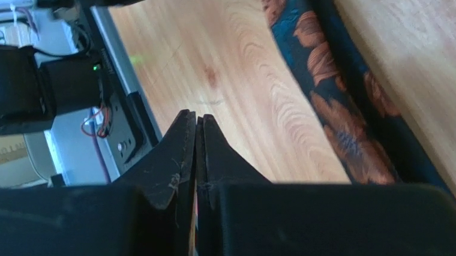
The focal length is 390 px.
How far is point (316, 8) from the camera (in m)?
0.175
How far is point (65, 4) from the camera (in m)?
0.162
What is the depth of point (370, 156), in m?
0.158
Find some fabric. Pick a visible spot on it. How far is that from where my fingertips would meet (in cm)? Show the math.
Where the fingertips would meet: at (198, 118), depth ≈ 14.9 cm
Fabric: at (376, 147), depth ≈ 16.0 cm
Forward = object depth − fingertip depth = 16.0 − 14.9 = 1.1 cm
Right of the fingertips ≈ 7.4 cm
Down from the fingertips ≈ 1.4 cm
Distance = √(forward² + right² + down²) = √(1.1² + 7.4² + 1.4²) = 7.6 cm
